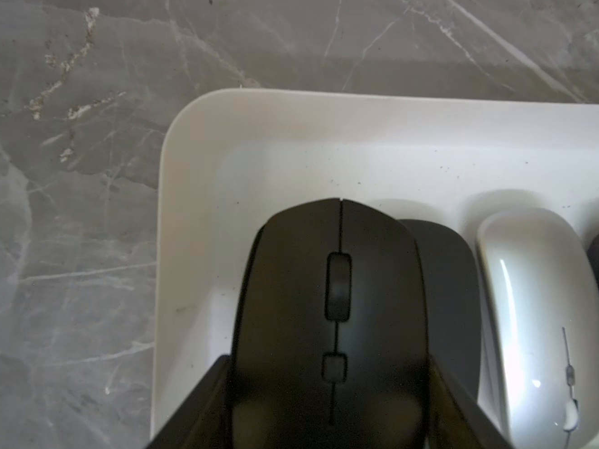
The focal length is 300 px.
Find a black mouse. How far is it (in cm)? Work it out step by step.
Pixel: (330, 349)
Edges: (234, 339), (427, 339)
Size in the image = 427 - 234 = 193 px
True size ~ 5.5 cm
Depth = focal length * true size / size in the image = 300 * 5.5 / 193 = 8.5 cm
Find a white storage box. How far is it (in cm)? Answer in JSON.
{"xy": [261, 151], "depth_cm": 15.9}
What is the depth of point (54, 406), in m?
0.142
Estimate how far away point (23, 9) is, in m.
0.155
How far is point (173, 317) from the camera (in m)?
0.123
